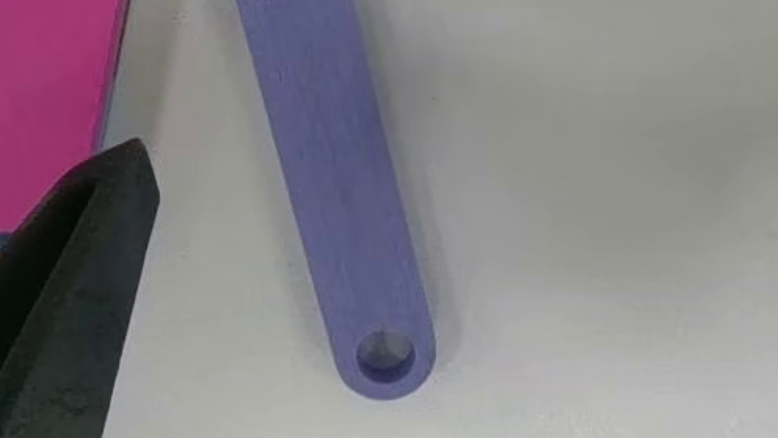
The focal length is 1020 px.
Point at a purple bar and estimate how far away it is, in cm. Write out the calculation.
Position in the image: (331, 145)
Edge pixels: (279, 156), (385, 129)
Apparent size = sqrt((385 - 279)^2 + (156 - 129)^2) = 109 px
Actual size: about 1.8 cm
Distance = focal length * actual size / apparent size = 1020 * 1.8 / 109 = 16.8 cm
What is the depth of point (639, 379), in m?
0.19
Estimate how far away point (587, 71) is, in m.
0.18
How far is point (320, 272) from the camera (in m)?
0.17
